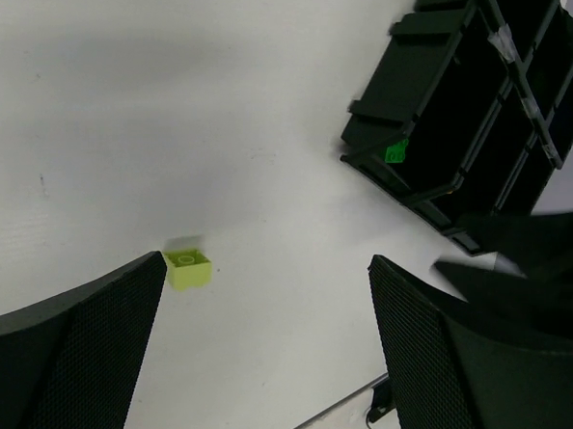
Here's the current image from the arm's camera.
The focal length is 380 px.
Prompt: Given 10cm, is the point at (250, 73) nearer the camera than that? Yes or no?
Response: No

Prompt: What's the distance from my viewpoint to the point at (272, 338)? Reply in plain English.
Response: The distance from the camera to the point at (272, 338) is 43.1cm.

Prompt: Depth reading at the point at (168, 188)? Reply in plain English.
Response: The point at (168, 188) is at a depth of 30.0cm.

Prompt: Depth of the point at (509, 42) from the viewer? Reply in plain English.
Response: The distance between the camera and the point at (509, 42) comes out to 36.7cm.

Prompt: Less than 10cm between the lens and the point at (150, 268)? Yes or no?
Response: No

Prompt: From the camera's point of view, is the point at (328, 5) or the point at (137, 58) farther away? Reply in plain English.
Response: When the point at (137, 58) and the point at (328, 5) are compared by camera distance, the farther is the point at (328, 5).

